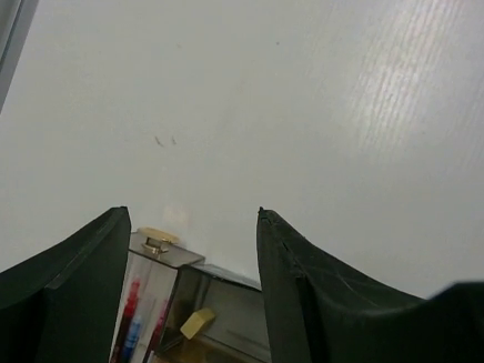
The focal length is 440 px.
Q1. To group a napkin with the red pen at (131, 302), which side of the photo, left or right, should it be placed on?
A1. left

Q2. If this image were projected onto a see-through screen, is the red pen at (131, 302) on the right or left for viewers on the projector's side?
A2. left

